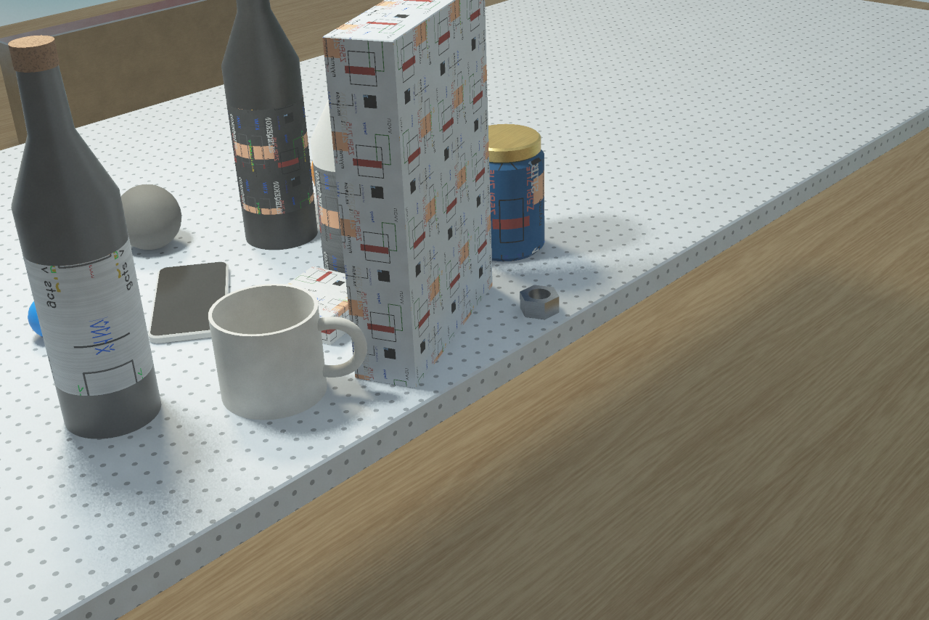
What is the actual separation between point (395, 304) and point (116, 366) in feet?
0.711

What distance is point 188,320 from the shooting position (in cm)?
102.5

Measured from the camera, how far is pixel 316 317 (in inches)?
35.02

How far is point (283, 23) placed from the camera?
16.877 feet

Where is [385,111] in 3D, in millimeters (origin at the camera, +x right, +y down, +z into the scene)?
(-57, -143, 816)

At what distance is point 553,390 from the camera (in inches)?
93.98

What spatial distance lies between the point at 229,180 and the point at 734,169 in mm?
592

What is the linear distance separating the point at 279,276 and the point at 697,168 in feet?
1.698

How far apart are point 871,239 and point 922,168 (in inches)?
22.11

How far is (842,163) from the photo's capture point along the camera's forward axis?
4.393 ft

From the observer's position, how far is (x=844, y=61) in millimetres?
1667

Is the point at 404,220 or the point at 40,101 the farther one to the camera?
the point at 404,220

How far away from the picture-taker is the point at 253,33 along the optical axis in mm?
1075

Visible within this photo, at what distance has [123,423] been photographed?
878 mm

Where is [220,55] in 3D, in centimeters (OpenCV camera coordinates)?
(-83.0, -86.5, 385.1)

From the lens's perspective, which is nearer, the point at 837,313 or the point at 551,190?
the point at 551,190

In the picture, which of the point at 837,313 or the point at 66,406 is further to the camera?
the point at 837,313

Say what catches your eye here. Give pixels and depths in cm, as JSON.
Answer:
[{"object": "ball", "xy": [151, 216], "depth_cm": 113.8}, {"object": "bottle", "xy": [79, 261], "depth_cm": 80.8}]
